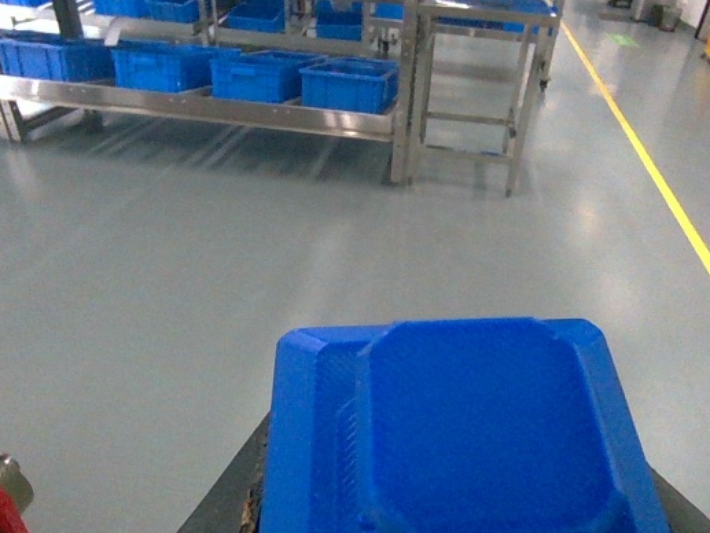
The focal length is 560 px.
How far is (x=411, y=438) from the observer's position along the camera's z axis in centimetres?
6.1

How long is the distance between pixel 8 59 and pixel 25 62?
8.1 centimetres

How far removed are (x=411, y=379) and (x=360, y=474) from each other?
1.2cm

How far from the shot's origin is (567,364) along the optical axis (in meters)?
0.067

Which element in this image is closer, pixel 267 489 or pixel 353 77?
pixel 267 489

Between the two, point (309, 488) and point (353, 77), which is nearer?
point (309, 488)

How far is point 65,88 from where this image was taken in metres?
2.561

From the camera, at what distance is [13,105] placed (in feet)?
9.206

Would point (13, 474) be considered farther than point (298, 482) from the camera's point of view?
Yes

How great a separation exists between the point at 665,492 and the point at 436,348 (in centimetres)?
4.0

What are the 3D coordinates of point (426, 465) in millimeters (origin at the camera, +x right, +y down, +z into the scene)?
(8, 22, 60)

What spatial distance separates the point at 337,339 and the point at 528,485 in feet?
0.095

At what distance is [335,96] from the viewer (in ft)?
7.800

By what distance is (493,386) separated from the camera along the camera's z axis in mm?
65

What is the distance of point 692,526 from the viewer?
6.7 cm

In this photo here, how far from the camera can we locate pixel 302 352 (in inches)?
2.82

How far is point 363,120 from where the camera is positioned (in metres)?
2.372

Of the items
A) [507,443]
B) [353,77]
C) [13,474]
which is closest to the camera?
[507,443]

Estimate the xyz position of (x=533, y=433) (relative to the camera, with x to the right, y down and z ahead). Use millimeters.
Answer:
(21, 19, 62)

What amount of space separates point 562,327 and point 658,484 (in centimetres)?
2.6

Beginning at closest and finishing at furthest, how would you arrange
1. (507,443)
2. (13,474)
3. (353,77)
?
(507,443), (13,474), (353,77)

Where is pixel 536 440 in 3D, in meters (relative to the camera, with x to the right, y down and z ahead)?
(0.021, 0.020, 0.062)
